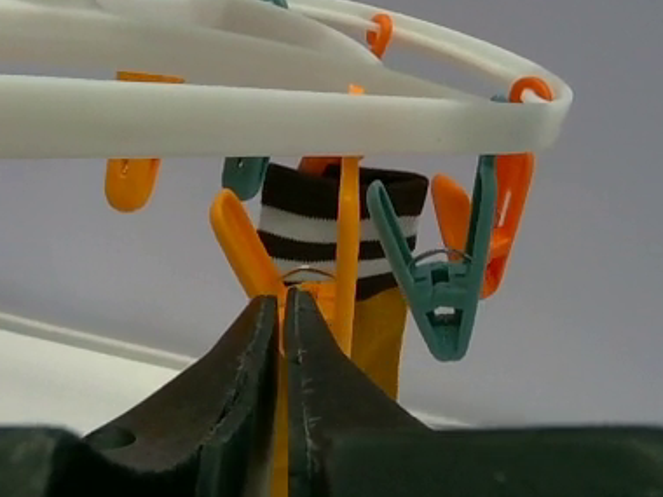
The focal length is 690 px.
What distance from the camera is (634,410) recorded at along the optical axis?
639mm

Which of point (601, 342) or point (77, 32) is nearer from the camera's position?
point (77, 32)

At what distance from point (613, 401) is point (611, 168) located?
0.763ft

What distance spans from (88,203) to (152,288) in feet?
0.327

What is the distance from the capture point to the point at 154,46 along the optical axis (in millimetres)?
171

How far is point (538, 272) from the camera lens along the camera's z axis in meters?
0.584

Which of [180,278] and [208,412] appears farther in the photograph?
[180,278]

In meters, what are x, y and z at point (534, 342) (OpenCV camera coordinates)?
(0.179, 0.083, 0.618)

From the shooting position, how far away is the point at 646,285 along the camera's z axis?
0.575 meters

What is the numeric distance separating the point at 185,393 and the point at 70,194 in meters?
0.560

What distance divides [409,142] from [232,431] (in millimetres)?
92

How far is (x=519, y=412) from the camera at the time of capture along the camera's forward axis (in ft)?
2.160

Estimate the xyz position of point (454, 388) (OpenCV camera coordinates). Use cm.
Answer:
(11.5, 13.0, 65.6)

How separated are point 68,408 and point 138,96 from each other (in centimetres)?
53.3

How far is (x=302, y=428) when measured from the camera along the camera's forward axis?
8.0 cm

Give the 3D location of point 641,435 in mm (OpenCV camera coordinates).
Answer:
(16, 9, 36)

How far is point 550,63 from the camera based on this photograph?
48.9 centimetres

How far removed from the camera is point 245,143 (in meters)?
0.130

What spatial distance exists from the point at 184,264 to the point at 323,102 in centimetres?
50.9

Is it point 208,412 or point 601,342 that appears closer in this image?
point 208,412

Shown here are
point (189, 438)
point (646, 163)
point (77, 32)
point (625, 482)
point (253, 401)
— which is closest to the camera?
point (625, 482)

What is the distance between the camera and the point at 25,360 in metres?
0.621

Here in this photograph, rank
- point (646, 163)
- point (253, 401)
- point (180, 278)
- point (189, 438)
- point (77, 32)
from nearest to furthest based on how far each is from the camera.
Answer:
point (189, 438) < point (253, 401) < point (77, 32) < point (646, 163) < point (180, 278)
